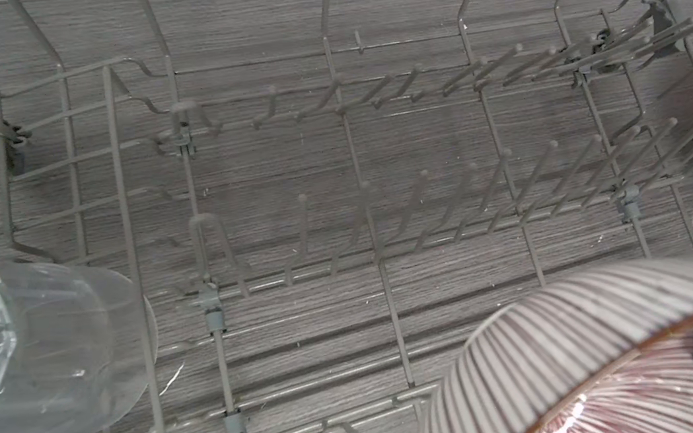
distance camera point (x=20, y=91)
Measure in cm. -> 33.4 centimeters
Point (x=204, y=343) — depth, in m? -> 0.298 meters
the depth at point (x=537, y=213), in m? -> 0.351 meters
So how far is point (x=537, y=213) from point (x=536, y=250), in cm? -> 3.0 centimeters
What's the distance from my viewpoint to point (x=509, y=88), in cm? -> 38.7 centimeters
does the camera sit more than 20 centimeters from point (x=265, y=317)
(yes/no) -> Yes
